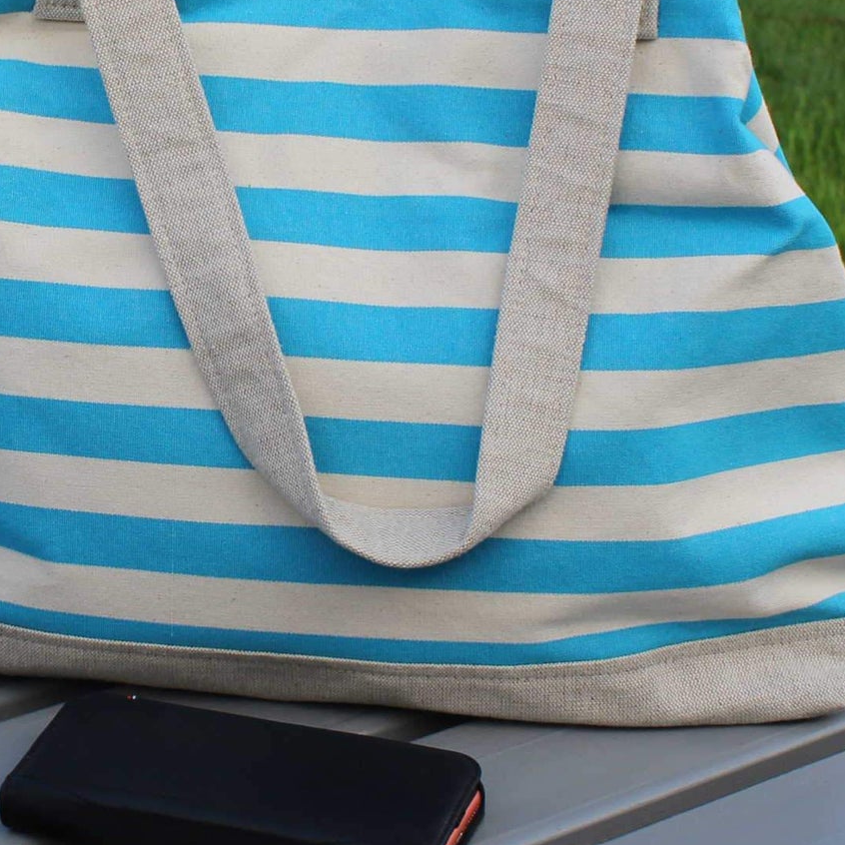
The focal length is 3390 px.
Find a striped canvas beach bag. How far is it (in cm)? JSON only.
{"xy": [352, 304], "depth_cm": 123.8}
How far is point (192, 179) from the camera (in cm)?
124.3
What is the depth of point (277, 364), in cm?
122.5
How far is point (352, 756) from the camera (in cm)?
118.8
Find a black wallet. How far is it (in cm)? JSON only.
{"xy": [247, 794], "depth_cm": 116.4}
